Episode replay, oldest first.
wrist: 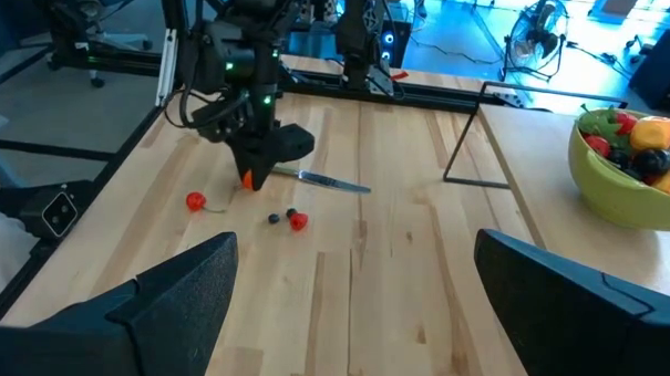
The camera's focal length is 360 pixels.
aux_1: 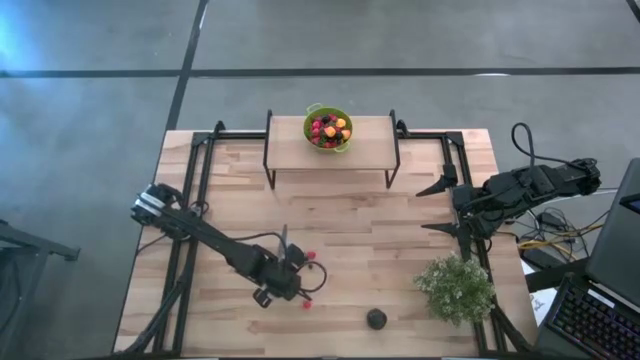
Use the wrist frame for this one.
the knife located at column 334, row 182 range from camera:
571mm
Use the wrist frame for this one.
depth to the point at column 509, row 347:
404mm
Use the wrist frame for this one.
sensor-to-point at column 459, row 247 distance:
505mm
